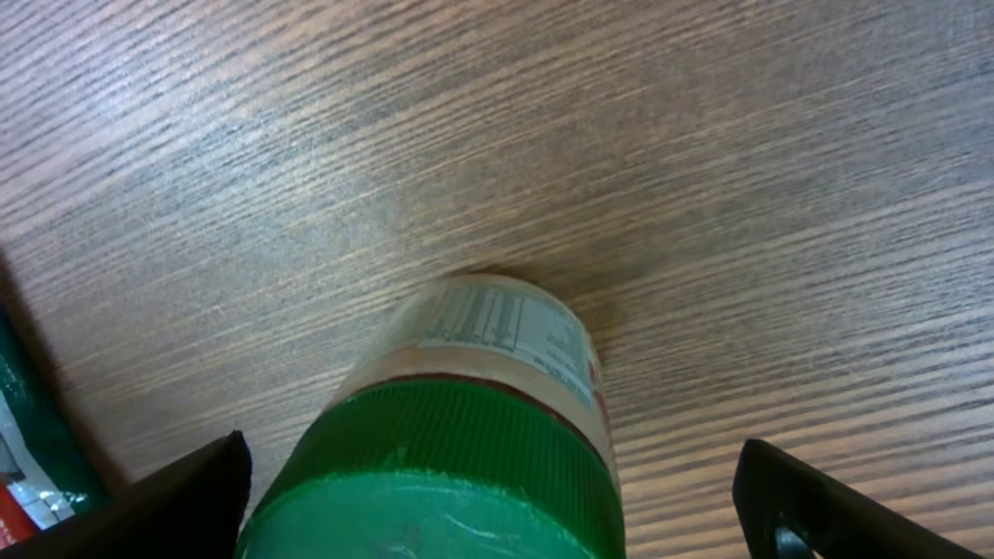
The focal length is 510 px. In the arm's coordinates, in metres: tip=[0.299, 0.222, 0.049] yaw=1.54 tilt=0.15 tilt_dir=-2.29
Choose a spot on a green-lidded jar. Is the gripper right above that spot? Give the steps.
Green-lidded jar: pixel (451, 465)
Where the gripper would land: (516, 329)
Gap right in the image ~ -0.002 m
Gap up in the image ~ 0.022 m (measured in the arm's xy plane; from this camera angle, the point appears below the landing spot)
Image right, in the arm's axes = (cos(yaw), sin(yaw)) = (cos(1.54), sin(1.54)) = (0.031, 1.000)
Image up, in the arm's axes = (-sin(yaw), cos(yaw)) = (-1.000, 0.031)
Move = gap right * image right + gap up * image up = -0.002 * (0.031, 1.000) + 0.022 * (-1.000, 0.031) = (-0.022, -0.001) m
Goal = tip + move = (0.299, 0.222) + (-0.022, -0.001) = (0.277, 0.221) m
Length of the move = sqrt((-0.022)**2 + (-0.001)**2) = 0.022 m
Lined up (within 0.02 m)? 0.022 >= 0.02, so no
